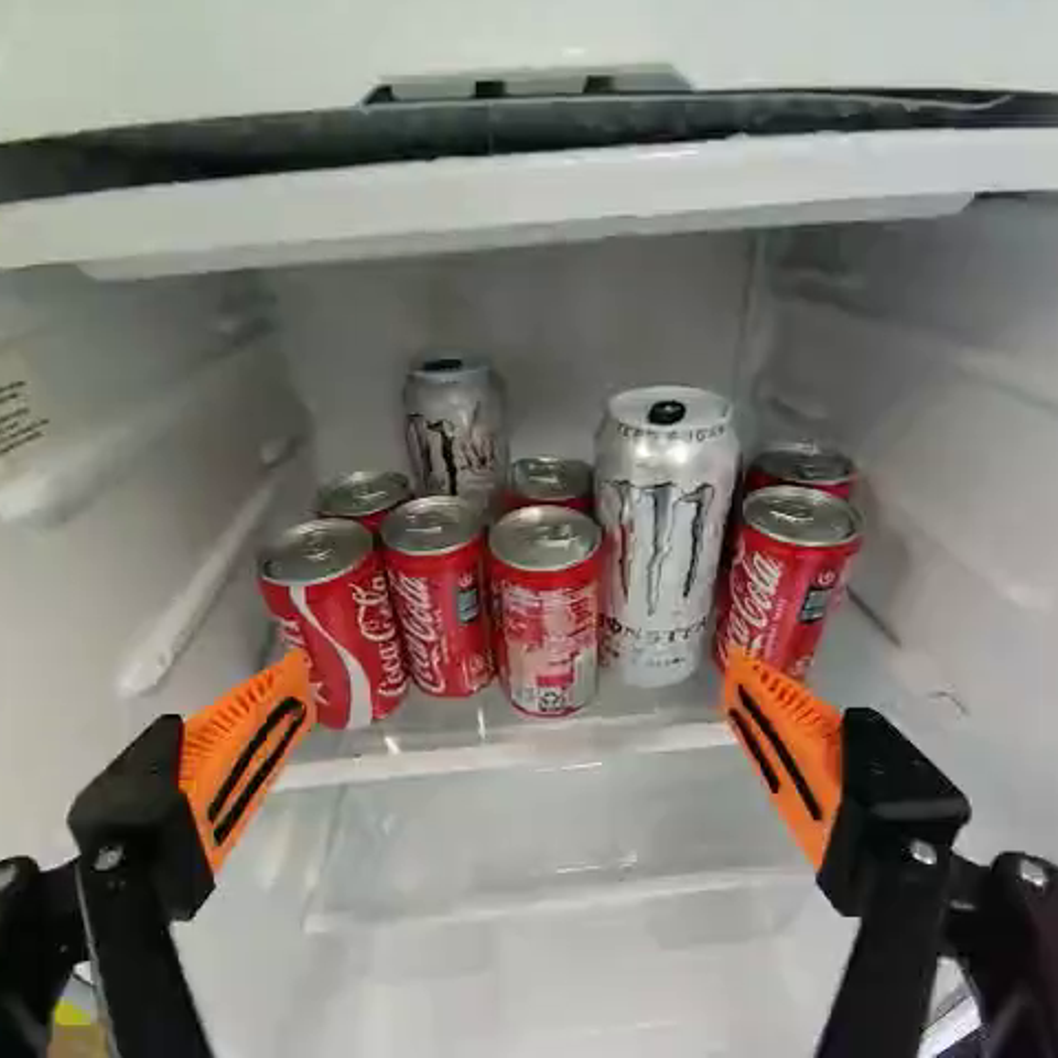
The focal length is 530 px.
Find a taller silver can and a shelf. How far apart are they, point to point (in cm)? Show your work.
Taller silver can: at (666, 541), depth ≈ 24.0 cm
Shelf: at (497, 757), depth ≈ 25.6 cm
Difference in the image plane ≈ 13.1 cm
Depth difference = 25.6 - 24.0 = 1.6 cm
Distance = √(difference in the image plane² + depth difference²) = √(13.1² + 1.6²) = 13.2 cm
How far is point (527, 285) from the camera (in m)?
0.422
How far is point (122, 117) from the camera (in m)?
0.122
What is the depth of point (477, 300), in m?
0.424
